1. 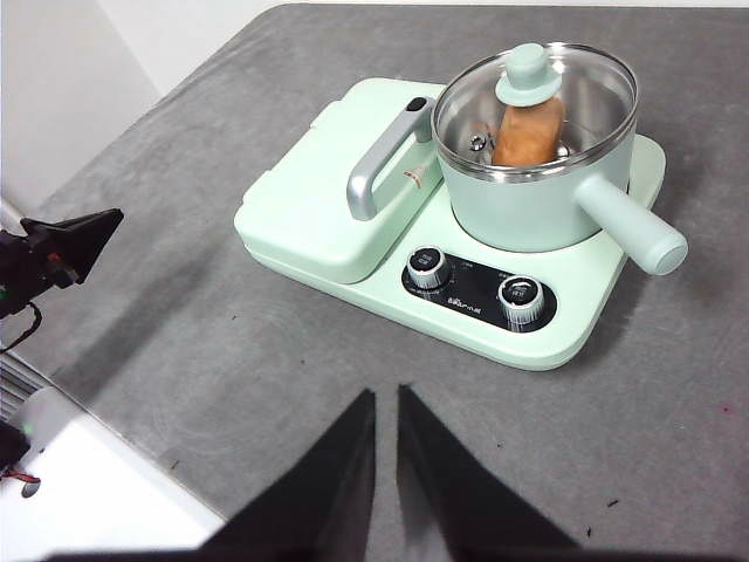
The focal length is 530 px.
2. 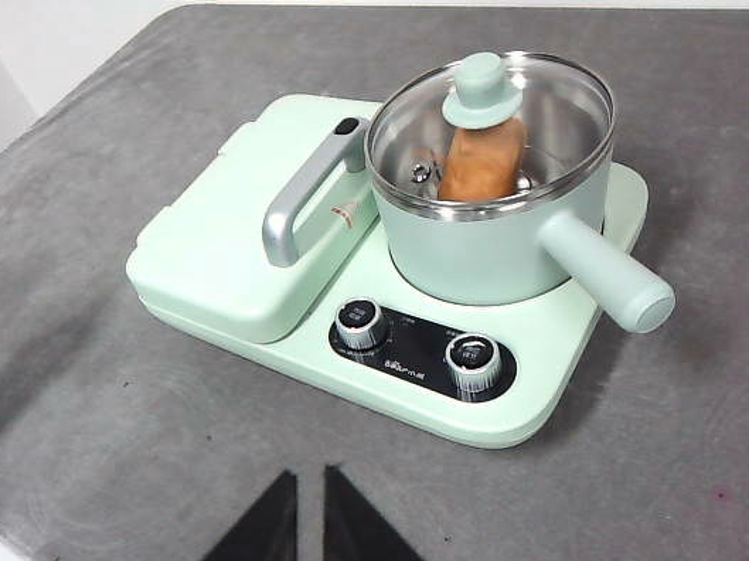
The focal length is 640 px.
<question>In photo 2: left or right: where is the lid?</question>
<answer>right</answer>
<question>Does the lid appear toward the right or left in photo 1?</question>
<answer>right</answer>
